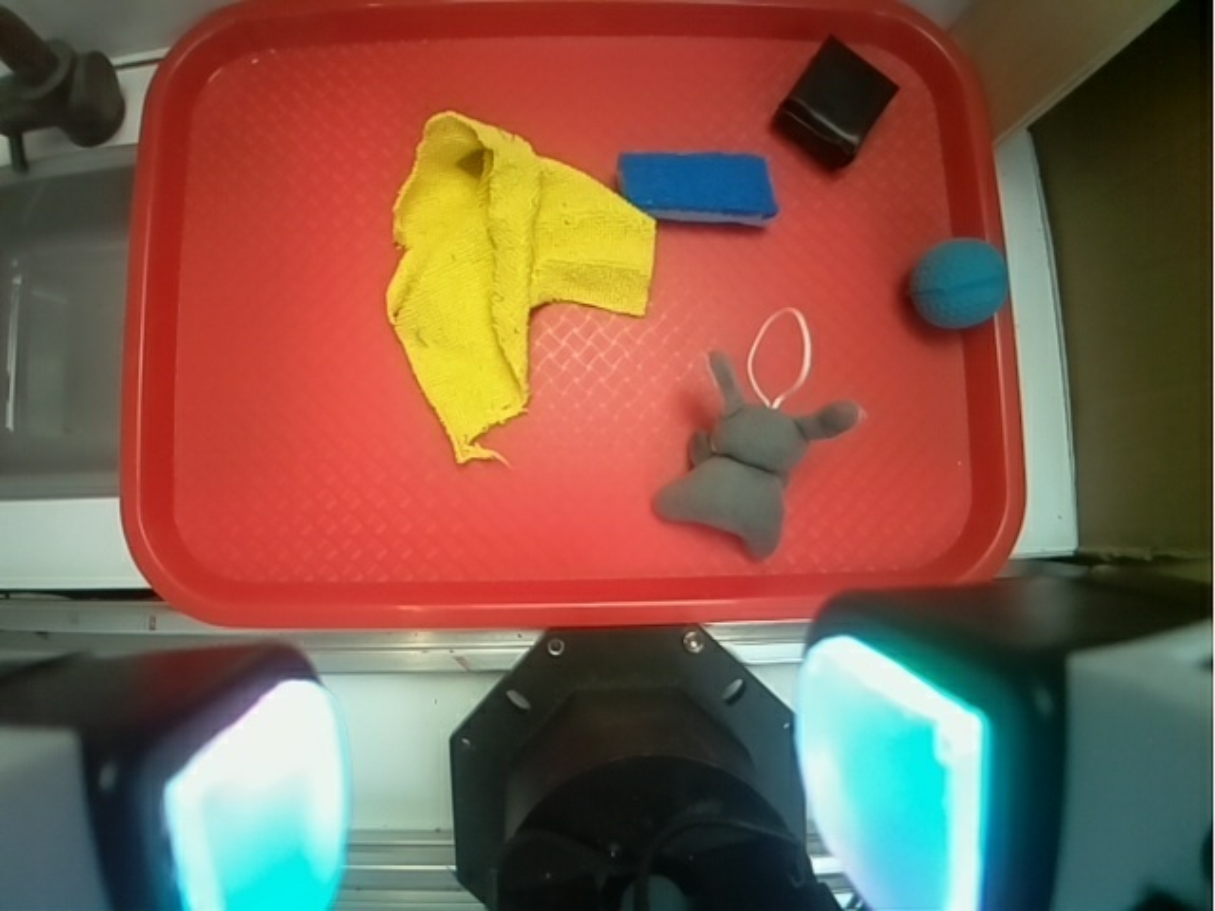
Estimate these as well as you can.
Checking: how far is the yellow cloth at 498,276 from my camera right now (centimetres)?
26.9 cm
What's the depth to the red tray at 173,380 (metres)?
0.287 m
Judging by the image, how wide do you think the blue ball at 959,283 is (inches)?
1.6 in
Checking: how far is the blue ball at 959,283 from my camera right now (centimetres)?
26.5 cm
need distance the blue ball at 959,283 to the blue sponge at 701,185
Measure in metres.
0.121 m
